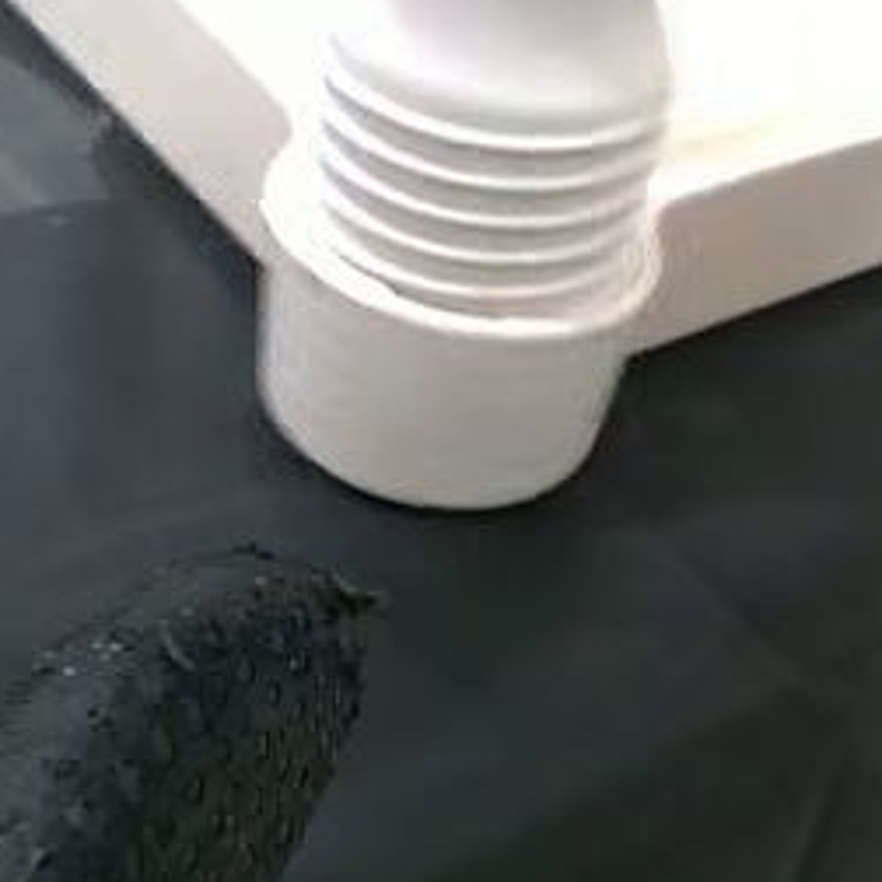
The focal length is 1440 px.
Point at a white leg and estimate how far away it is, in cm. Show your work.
Position in the image: (463, 250)
Endpoints: (333, 41), (667, 83)
Span in pixels = sqrt((667 - 333)**2 + (83 - 41)**2) = 337 px
True span ~ 4.5 cm
Depth = focal length * true span / span in pixels = 1440 * 4.5 / 337 = 19.2 cm
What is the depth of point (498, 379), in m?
0.21
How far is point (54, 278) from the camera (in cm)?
23.9
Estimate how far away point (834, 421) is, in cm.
27.6
